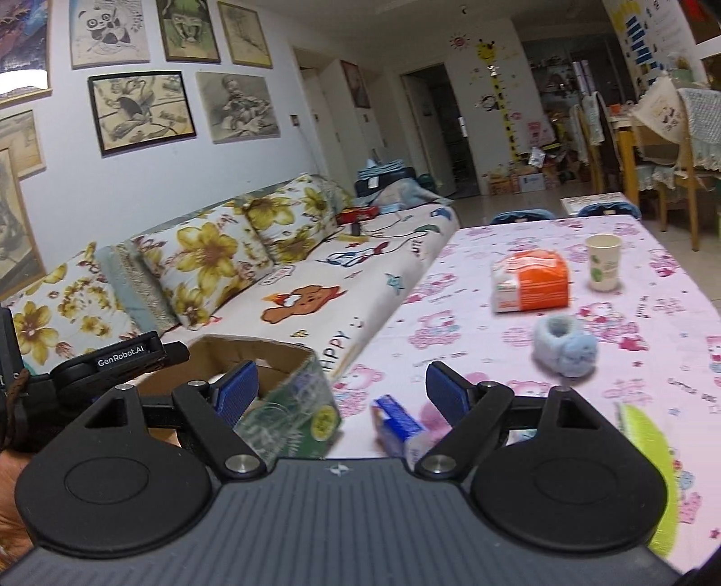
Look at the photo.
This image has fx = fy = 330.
viewer distance to the spot at (471, 13): 2.4 meters
the spot at (170, 30) distance from lens: 1.1 meters
which farther the spot at (362, 47) or the spot at (424, 12): the spot at (362, 47)
extra camera distance the spot at (318, 311) compared to the spot at (346, 442): 0.6 meters
the spot at (541, 86) depth estimate: 3.0 meters
